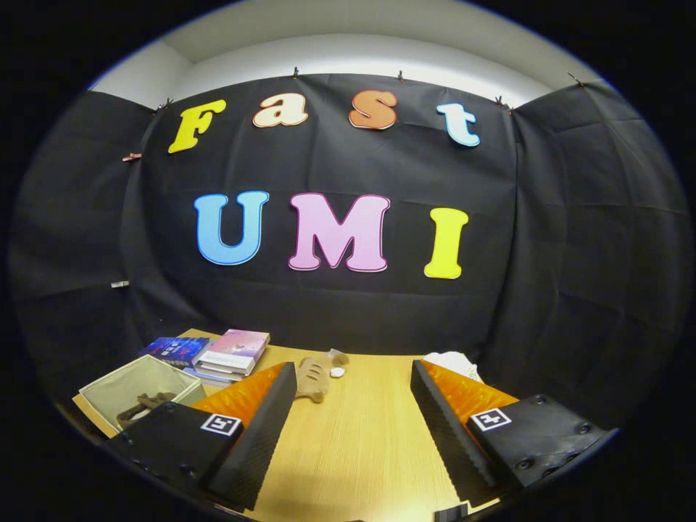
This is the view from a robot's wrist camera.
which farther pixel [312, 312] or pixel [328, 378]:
Pixel [312, 312]
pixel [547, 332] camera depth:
635mm
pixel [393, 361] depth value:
719mm
